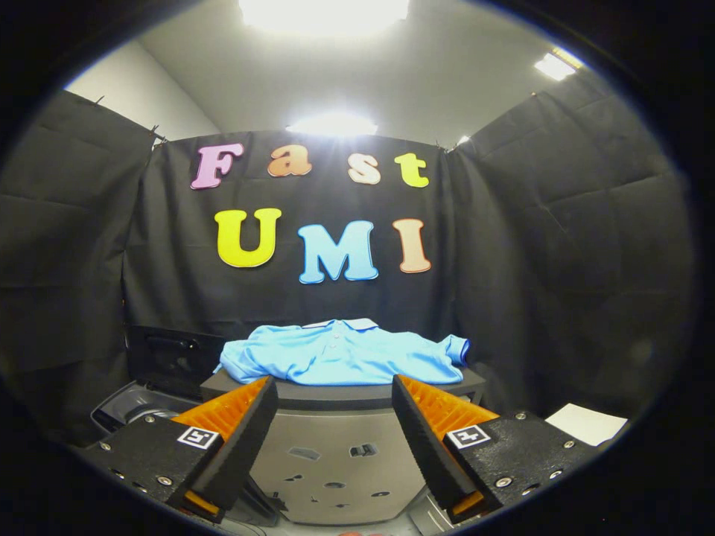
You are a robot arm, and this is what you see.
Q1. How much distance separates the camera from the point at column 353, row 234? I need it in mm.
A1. It's about 1112mm away.

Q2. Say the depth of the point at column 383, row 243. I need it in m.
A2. It's roughly 1.126m from the lens.

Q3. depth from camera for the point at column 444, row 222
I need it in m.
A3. It's 1.179m away.

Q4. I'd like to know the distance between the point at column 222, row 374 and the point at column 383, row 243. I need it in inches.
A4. That's roughly 37.5in.

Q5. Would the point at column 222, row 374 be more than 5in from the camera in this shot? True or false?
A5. true

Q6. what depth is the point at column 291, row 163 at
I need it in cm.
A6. Its depth is about 112.1cm.

